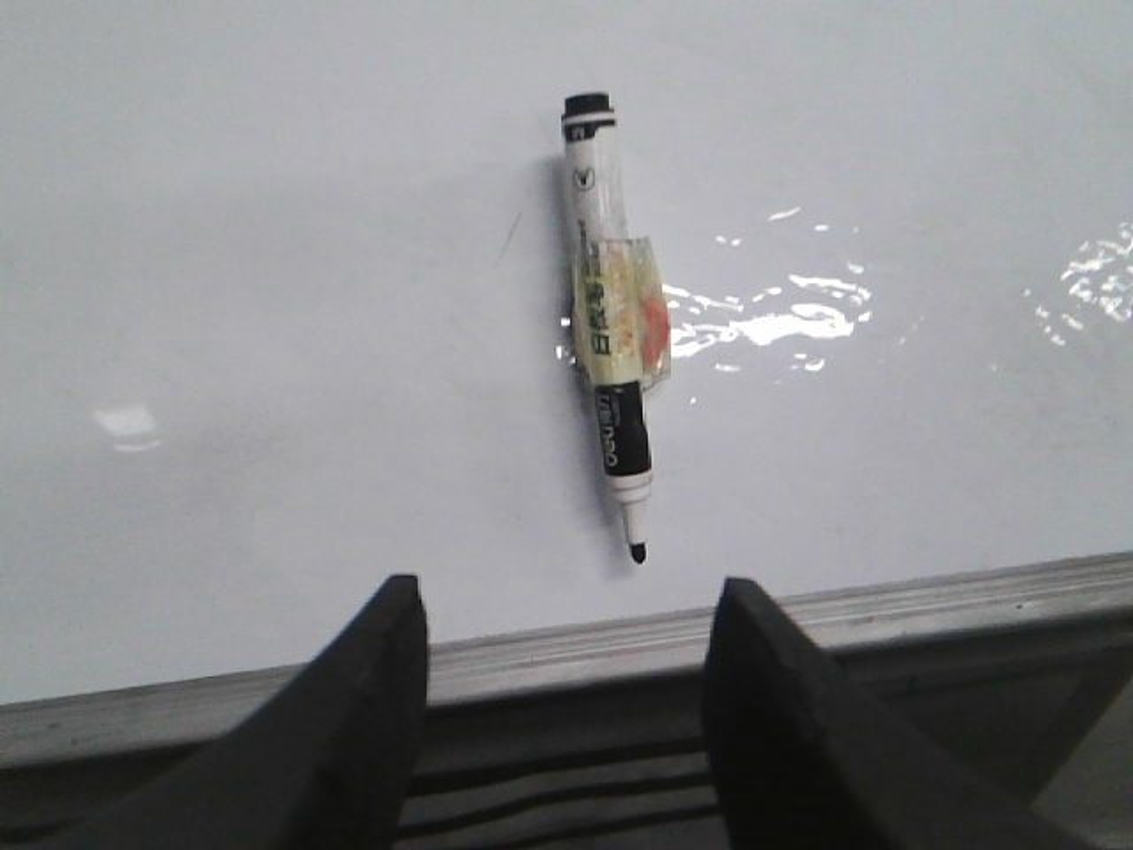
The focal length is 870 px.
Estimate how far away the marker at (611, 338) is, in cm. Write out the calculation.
Actual span ≈ 13.6 cm
Endpoints: (584, 94), (637, 562)
Apparent span = √((637 − 584)² + (562 − 94)²) = 471 px
Depth = focal length × actual span ÷ apparent span = 870 × 13.6 ÷ 471 = 25.1 cm
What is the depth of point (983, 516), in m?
0.287
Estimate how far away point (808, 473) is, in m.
0.282
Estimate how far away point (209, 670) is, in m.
0.277
